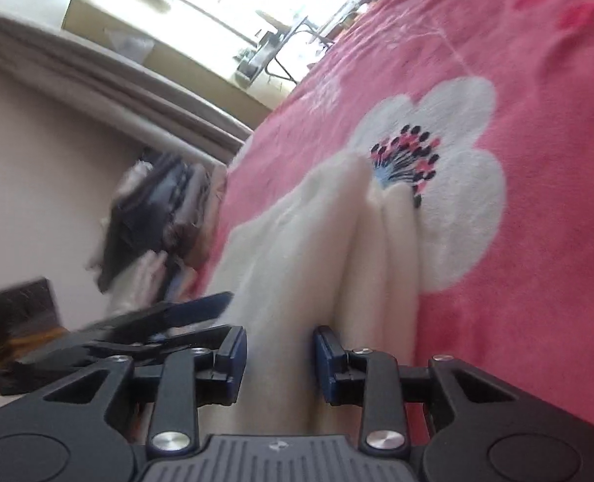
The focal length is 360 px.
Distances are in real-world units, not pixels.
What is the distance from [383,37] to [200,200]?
0.452m

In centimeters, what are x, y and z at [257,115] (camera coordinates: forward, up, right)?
(198.6, 70.8, -21.5)

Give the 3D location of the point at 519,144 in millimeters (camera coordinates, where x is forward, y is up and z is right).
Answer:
(181, 56, 131)

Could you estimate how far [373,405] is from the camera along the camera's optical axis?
6.9cm

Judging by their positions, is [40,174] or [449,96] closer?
[449,96]

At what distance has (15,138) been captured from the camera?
52.03 inches

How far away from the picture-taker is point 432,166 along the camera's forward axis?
24.6 centimetres

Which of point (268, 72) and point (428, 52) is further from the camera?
point (268, 72)

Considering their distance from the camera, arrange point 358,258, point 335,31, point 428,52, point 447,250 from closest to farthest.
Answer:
1. point 358,258
2. point 447,250
3. point 428,52
4. point 335,31

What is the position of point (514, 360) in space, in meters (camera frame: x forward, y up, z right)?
(0.130, -0.050, 0.092)

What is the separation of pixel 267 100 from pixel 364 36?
1621 millimetres

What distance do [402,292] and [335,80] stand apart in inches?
16.60

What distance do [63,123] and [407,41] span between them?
1791mm

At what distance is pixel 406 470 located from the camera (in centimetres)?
4.7

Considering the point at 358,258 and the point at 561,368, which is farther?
the point at 358,258

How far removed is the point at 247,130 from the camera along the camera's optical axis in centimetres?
179.8

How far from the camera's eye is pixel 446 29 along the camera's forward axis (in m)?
0.321

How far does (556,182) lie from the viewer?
0.490 ft

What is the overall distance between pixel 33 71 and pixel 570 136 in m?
2.039

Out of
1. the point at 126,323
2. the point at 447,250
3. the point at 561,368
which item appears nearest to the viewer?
the point at 561,368

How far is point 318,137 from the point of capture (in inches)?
18.43

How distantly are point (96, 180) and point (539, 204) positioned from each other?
1.770 metres

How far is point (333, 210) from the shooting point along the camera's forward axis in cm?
17.2
